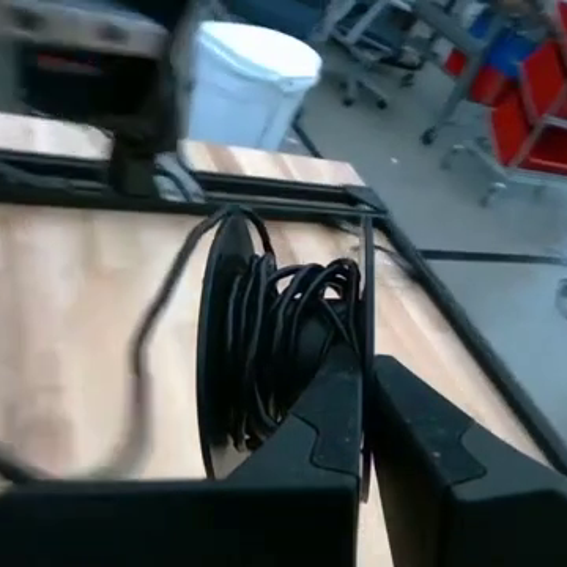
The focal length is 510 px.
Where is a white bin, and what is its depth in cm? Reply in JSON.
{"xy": [257, 68], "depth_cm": 161.3}
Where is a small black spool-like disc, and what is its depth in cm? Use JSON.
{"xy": [232, 249], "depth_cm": 12.4}
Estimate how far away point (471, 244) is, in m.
2.668
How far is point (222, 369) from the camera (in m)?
0.120
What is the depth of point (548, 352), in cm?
221.1
